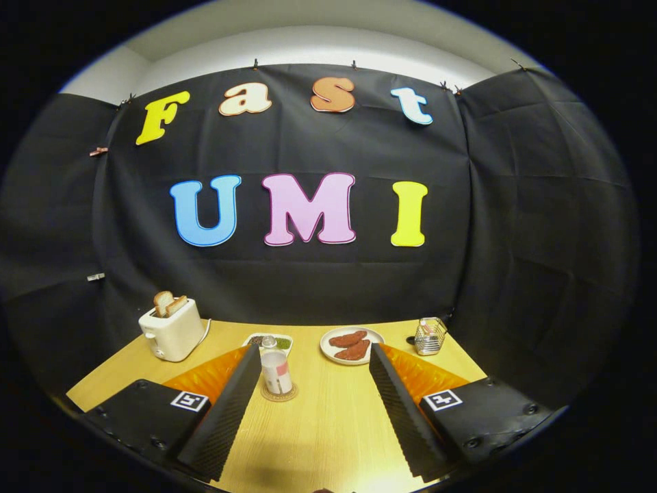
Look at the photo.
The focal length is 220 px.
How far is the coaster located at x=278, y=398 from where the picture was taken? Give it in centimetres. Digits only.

39.2

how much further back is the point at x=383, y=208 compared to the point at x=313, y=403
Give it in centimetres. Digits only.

47.2

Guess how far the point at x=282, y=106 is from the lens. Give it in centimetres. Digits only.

74.9

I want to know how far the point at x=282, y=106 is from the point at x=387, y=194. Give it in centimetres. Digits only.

61.4

